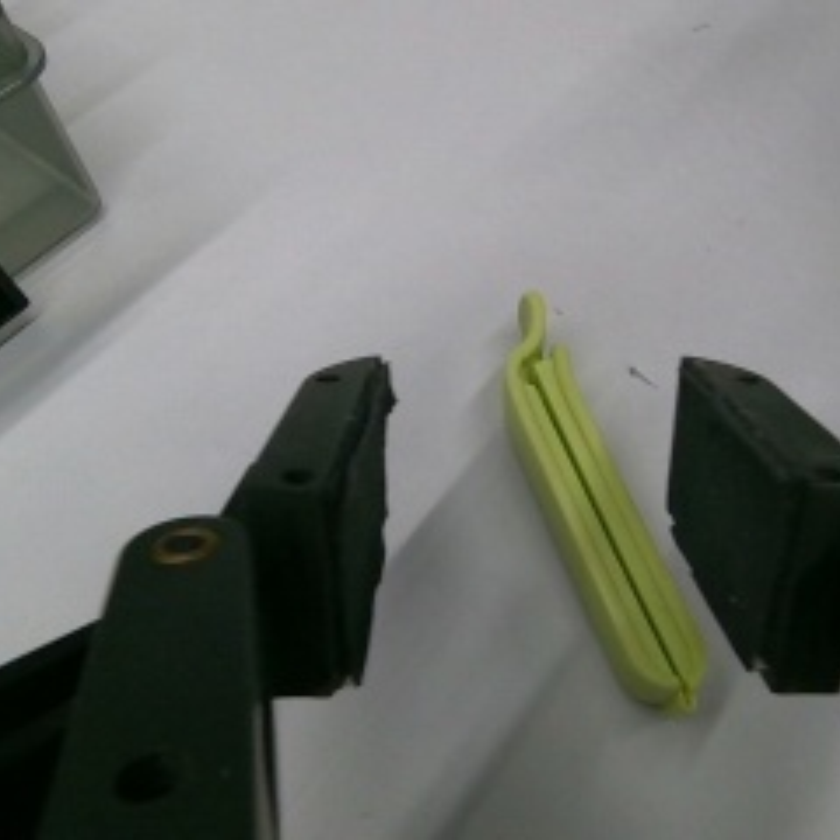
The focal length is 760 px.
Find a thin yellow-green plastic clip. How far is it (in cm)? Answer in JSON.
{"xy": [628, 593], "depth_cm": 10.1}
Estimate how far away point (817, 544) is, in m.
0.072
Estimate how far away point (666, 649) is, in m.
0.099
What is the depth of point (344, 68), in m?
0.169
